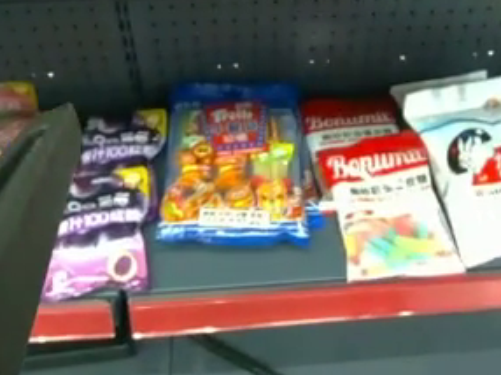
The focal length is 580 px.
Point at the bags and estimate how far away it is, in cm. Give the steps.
Pixel: (226, 162)
Opposite edges: (165, 163), (302, 163)
Apparent size = 302 - 165 = 137 px
Physical size ~ 15.6 cm
Distance from the camera = focal length * physical size / apparent size = 580 * 15.6 / 137 = 66.0 cm
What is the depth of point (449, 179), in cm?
64.7
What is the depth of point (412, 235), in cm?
61.9
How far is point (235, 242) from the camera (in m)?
0.615
